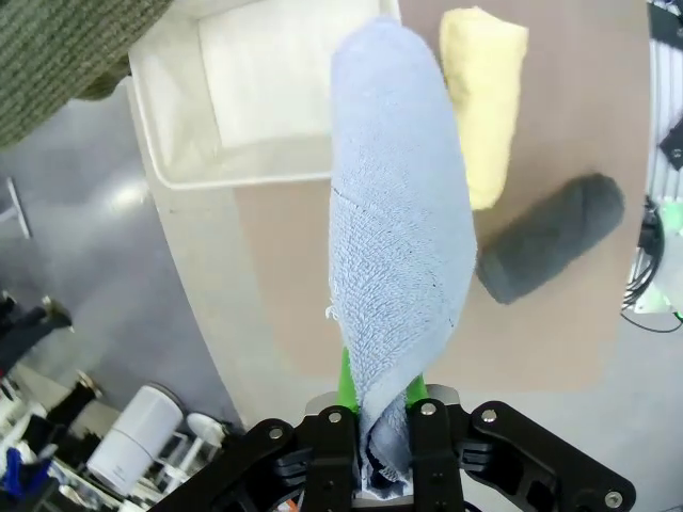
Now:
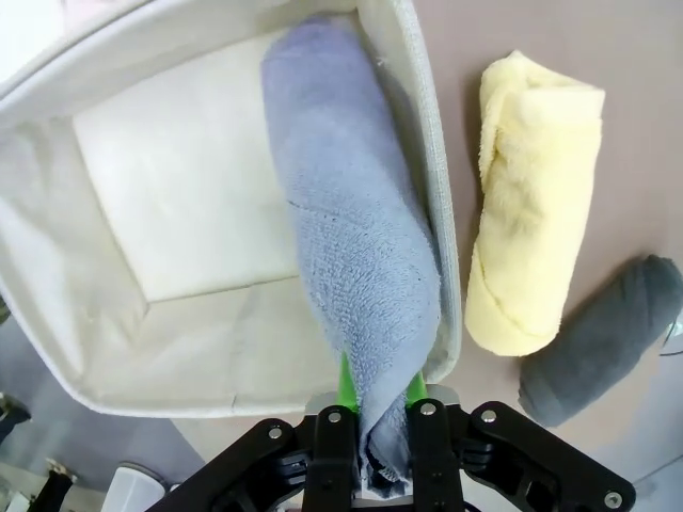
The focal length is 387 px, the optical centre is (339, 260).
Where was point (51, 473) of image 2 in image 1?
[78, 385]
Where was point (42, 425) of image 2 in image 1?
[81, 334]
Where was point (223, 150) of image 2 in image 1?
[293, 52]
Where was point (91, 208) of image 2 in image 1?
[201, 78]
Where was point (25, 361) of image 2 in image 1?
[81, 268]
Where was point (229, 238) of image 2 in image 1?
[287, 108]
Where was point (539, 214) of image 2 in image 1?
[467, 93]
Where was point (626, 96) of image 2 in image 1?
[570, 45]
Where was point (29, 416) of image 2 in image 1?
[70, 324]
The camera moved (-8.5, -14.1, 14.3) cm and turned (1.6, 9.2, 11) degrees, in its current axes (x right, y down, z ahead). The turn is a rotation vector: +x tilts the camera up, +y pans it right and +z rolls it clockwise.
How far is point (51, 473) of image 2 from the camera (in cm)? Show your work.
Same point in image 1: (78, 385)
Lens distortion: too large to triangulate
Depth ≈ 254.8 cm
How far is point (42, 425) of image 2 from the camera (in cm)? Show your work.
Same point in image 1: (81, 334)
Lens distortion: too large to triangulate
Depth ≈ 214.7 cm
